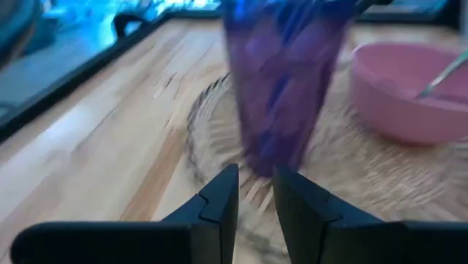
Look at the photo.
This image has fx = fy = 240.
quick check: the cup @ column 281, row 81 left or right of the tool tip
Tell me briefly. Answer: I'd say right.
What is the distance between the camera and the cup @ column 281, row 81? Tell me briefly. Answer: Maybe 15.5 cm.
tell me up or down in the wrist image to point at the cup @ column 281, row 81
Tell me briefly. Answer: Looks like up.
